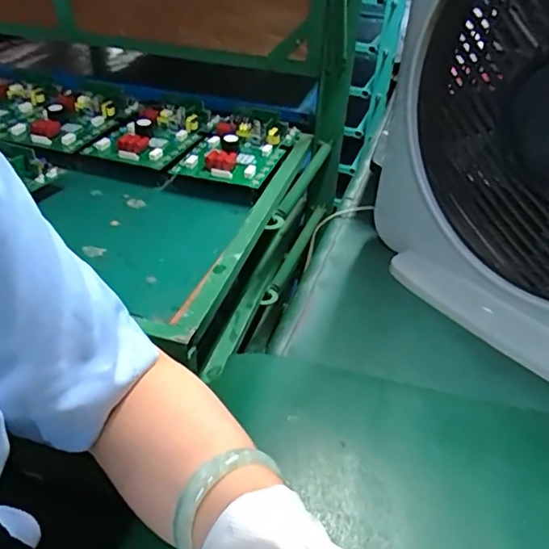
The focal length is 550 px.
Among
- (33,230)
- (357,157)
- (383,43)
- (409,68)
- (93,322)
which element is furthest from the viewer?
(357,157)

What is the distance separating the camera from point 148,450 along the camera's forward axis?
0.339 metres

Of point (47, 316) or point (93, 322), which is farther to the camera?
point (93, 322)

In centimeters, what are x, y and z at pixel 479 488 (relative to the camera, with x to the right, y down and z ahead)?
(14.3, 14.9, 38.2)

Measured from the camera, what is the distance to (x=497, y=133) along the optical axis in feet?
1.508

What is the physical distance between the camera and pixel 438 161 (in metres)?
0.522

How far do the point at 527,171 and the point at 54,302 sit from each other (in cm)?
36.9

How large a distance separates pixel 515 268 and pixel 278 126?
0.428 m

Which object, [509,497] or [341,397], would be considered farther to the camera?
[341,397]

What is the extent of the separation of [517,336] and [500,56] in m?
0.243

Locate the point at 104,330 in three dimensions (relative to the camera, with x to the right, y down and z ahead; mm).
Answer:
(-108, 36, 350)

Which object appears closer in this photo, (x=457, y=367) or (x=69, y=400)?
(x=69, y=400)

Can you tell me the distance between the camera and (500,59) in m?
0.436

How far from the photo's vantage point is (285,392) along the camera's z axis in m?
0.446

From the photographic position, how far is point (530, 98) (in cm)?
42.4

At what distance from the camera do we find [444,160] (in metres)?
0.516

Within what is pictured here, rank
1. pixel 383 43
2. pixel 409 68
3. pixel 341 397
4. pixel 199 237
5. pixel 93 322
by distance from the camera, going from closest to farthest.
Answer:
pixel 93 322 < pixel 341 397 < pixel 409 68 < pixel 199 237 < pixel 383 43

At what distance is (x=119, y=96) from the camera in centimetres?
86.9

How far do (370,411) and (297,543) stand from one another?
0.671 feet

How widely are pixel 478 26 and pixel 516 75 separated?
5.5 centimetres

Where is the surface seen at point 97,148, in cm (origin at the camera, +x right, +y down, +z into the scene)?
(-24.1, -17.1, 74.8)

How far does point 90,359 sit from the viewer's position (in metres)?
0.337

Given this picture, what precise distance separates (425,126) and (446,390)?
0.802ft
